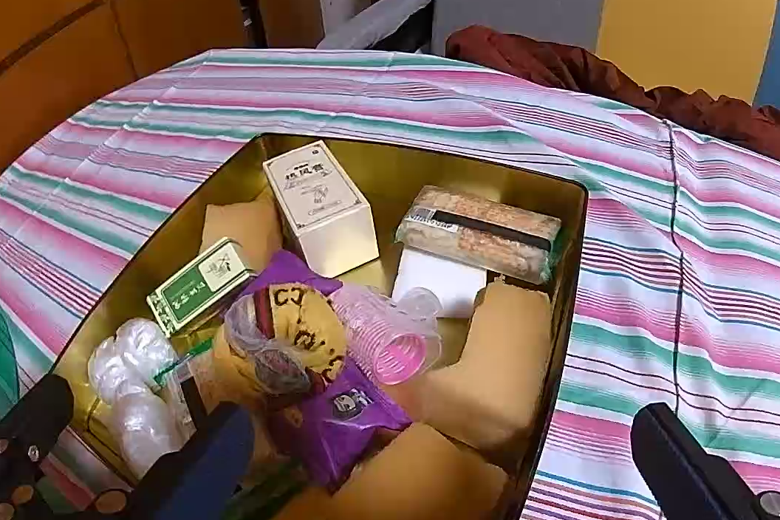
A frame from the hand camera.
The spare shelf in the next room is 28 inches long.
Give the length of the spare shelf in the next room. 28 inches
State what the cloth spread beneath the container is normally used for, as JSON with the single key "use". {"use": "covering and protecting a table"}
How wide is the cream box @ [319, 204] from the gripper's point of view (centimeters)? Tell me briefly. To fit around the cream box @ [319, 204], the fingers should spread 5 centimeters.
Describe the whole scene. An open gold-coloured container holds an assortment of small boxes, wrapped packets, clear plastic items and tan foam-like pieces. It sits on a cloth with pink, green and white stripes. Dark gripper jaws show at the lower left and lower right, and a reddish-brown fabric lies in the background.
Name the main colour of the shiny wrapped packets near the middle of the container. The shiny wrapped packets are purple.
